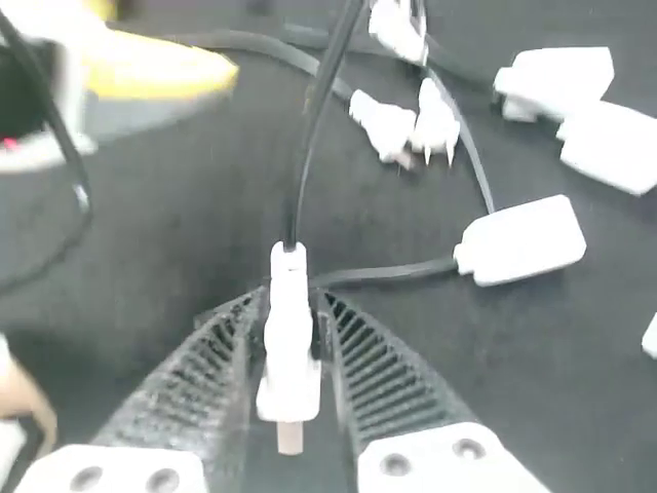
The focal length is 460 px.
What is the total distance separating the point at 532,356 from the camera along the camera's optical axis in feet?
0.73

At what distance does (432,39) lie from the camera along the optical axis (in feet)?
0.96

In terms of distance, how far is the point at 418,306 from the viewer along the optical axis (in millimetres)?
231

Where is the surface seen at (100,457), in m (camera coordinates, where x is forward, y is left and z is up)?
(0.074, 0.035, -0.035)

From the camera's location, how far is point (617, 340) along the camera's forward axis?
0.23m

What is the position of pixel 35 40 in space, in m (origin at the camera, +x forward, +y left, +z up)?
(0.129, 0.079, 0.055)

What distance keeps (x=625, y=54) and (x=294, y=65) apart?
8.19 inches

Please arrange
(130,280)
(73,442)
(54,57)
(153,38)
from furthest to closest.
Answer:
(153,38), (130,280), (73,442), (54,57)

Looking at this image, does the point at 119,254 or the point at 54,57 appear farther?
the point at 119,254

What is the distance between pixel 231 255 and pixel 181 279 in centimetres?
2.8

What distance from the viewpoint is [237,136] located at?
0.27 metres

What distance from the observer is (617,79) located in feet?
0.94

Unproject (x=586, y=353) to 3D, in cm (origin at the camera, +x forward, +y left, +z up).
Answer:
(22.4, -12.6, -5.5)

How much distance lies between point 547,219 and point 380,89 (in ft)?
0.40

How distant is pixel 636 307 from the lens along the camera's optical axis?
23.3cm

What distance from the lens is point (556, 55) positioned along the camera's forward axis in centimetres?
25.7

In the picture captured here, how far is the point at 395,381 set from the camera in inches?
3.72

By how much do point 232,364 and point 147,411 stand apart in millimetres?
19

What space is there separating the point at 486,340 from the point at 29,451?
21.4 cm

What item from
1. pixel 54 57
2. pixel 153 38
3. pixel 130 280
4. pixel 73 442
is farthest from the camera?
pixel 153 38

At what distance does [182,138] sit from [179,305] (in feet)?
0.32

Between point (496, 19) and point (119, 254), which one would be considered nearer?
point (119, 254)

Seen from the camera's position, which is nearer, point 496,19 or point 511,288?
point 511,288
